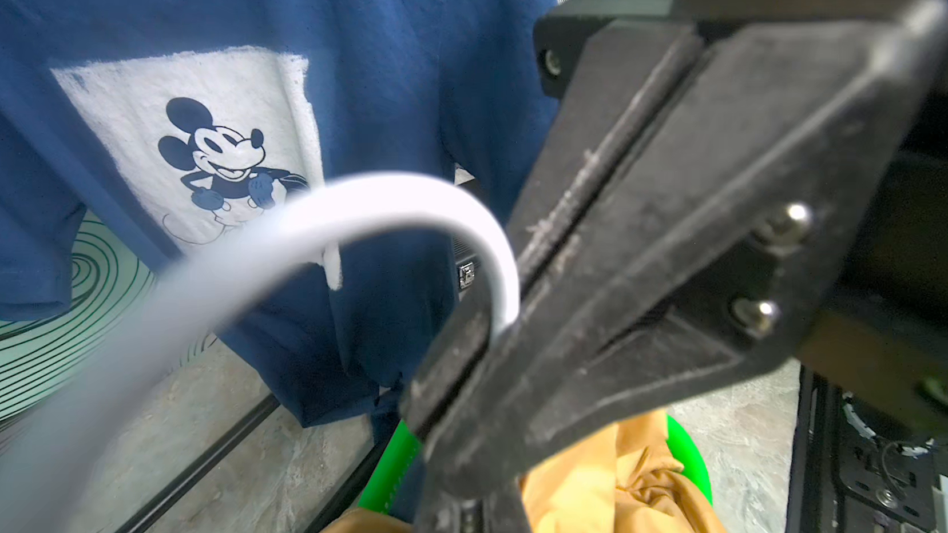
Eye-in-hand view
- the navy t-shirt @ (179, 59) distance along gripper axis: 20.6 cm
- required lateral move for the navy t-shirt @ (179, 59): left
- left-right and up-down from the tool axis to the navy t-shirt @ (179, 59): left 18.0 cm, up 7.7 cm
